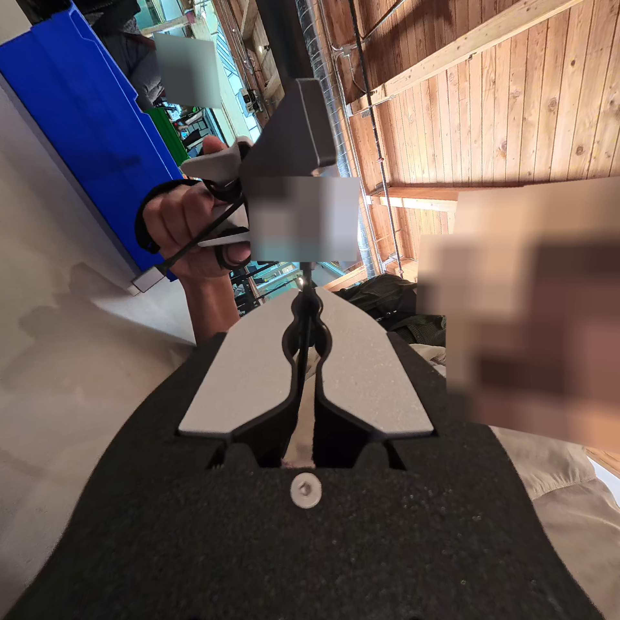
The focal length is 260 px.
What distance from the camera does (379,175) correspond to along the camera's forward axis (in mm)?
4179

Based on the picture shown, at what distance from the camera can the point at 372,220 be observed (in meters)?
4.589

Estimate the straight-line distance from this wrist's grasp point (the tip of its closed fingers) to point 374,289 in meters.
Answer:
1.051

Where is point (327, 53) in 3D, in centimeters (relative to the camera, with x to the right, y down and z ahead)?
(20.6, -300.5, 305.0)

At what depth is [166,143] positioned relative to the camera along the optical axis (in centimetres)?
141.8

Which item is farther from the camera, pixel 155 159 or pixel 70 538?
pixel 155 159

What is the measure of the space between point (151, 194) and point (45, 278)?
0.110 meters

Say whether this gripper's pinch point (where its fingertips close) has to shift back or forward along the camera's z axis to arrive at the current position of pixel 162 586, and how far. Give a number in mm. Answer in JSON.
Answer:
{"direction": "back", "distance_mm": 105}

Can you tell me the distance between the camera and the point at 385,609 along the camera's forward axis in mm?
37

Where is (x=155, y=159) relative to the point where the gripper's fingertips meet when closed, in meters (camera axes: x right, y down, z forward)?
(-0.193, -0.179, 0.183)

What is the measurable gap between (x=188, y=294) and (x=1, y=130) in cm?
21.1

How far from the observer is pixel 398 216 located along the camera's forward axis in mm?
4323

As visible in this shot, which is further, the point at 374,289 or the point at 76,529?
the point at 374,289

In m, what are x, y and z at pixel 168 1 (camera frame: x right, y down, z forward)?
(-2.565, -5.577, 4.702)

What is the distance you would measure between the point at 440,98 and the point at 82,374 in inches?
149.62

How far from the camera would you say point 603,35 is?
1.634 meters

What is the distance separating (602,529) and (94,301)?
1.703 feet

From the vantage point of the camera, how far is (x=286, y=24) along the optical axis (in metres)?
3.128

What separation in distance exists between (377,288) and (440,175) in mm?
2927

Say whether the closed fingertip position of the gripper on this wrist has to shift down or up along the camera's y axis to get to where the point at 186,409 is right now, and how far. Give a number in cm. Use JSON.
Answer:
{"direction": "down", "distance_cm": 3.6}

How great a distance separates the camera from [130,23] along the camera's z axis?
1.623 m

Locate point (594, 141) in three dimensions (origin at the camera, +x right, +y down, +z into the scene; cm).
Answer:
(205.1, -121.2, 187.2)

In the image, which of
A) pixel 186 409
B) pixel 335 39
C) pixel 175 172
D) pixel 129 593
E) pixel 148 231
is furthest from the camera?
pixel 335 39

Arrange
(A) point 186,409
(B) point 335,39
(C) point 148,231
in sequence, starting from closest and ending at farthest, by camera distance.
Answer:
(A) point 186,409 < (C) point 148,231 < (B) point 335,39

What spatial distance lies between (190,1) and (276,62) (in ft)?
11.769

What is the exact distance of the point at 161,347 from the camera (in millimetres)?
316

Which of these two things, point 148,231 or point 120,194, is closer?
point 148,231
